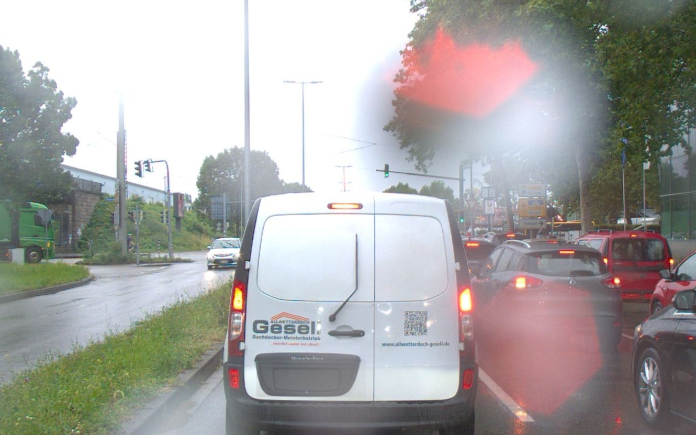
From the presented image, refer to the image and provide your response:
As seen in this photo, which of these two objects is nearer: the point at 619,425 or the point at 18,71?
the point at 619,425

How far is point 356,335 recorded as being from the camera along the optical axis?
547 centimetres

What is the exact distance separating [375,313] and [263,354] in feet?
2.51

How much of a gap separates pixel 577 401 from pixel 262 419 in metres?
6.98

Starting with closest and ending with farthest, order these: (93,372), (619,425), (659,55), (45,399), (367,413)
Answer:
(367,413) < (45,399) < (93,372) < (619,425) < (659,55)

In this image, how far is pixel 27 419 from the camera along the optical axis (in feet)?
19.5

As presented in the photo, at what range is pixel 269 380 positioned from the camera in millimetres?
5434

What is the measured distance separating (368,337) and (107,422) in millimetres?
1948

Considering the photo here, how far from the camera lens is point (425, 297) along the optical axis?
216 inches

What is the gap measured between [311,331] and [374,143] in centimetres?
123

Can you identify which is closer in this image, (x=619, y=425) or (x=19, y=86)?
(x=619, y=425)

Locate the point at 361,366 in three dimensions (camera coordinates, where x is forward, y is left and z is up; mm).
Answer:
(5438, -86, -916)

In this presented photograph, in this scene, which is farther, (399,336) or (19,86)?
(19,86)

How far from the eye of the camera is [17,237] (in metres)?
52.9

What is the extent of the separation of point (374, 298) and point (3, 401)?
3.21 m

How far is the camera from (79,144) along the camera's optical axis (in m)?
31.9

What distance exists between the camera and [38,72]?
31.7 m

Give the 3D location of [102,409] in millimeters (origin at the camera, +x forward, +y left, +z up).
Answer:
(6123, 1769, -1324)

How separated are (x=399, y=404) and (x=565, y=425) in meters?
6.44

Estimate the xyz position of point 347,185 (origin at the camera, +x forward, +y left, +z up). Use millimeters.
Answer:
(5511, 0, 197)

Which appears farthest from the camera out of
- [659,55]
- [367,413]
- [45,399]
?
[659,55]

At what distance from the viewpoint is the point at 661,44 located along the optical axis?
2279 cm

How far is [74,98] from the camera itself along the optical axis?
108 ft
